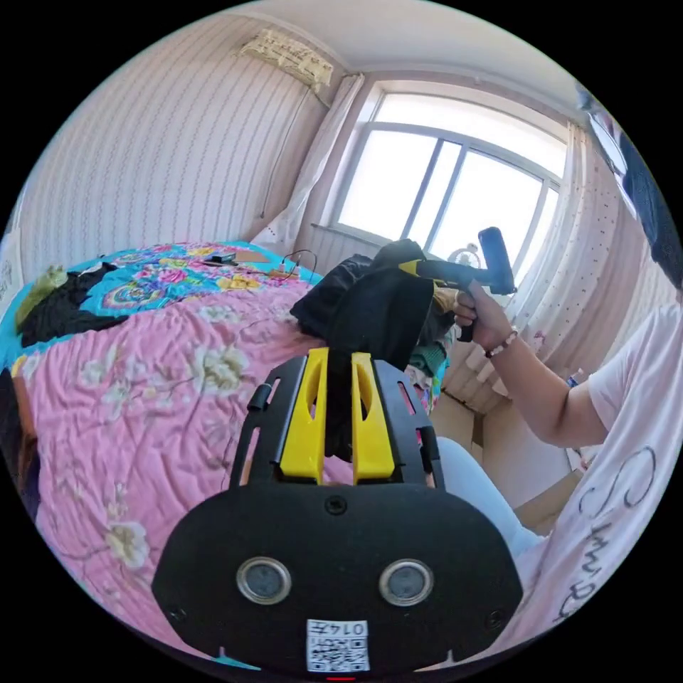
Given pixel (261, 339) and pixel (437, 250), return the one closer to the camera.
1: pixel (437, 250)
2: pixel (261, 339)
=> 2: pixel (261, 339)
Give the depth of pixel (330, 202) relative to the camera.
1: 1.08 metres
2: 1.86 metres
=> 2: 1.86 metres
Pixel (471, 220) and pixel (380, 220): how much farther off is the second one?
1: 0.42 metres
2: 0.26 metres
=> 1: 0.42 metres
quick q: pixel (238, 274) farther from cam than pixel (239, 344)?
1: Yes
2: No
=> 1: Yes
